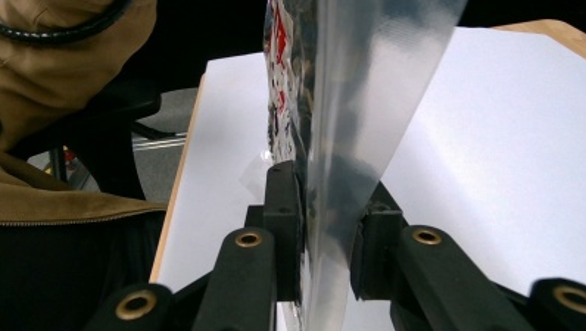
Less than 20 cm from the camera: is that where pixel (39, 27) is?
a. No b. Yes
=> a.
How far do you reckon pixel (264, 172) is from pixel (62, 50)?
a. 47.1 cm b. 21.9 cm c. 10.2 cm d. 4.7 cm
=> b.
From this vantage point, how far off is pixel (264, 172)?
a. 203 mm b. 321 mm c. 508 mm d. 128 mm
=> b.
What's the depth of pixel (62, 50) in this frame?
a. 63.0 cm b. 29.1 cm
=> b.
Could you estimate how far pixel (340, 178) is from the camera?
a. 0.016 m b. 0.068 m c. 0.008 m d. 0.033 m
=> b.
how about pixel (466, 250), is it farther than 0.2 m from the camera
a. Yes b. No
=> a.
